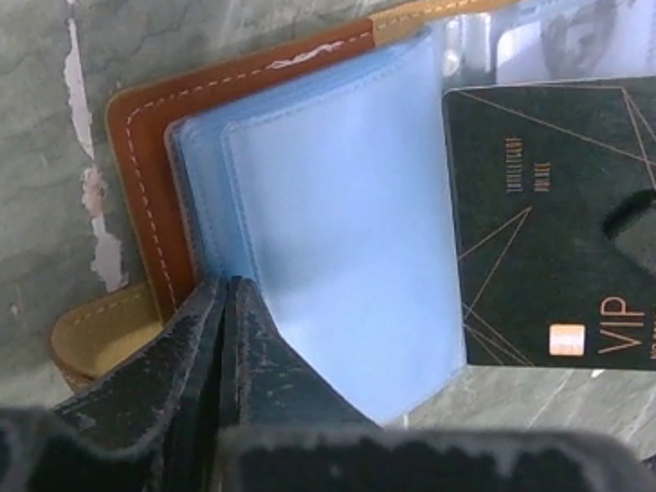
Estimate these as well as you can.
Operator: Which is at less depth: the dark VIP credit card at (564, 224) or the spot at pixel (534, 447)?
Robot: the spot at pixel (534, 447)
Operator: Tell me how far into the scene the spot at pixel (395, 44) sits, measured from the camera. A rough figure will do. Don't use digits.
Robot: one hundred forty-nine millimetres
Operator: Which is the more faraway one, the spot at pixel (642, 215) or the spot at pixel (44, 172)?
Robot: the spot at pixel (642, 215)
Operator: How much greater is the camera distance to the spot at pixel (608, 269) than to the spot at pixel (11, 202)? A rough figure will do. Don't use digits.
Robot: fifty-six millimetres
Operator: Compute the norm of the vector from the spot at pixel (548, 282) to the dark VIP credit card at (564, 224). A rough figure will do. Don't use digits.
Robot: seventeen millimetres
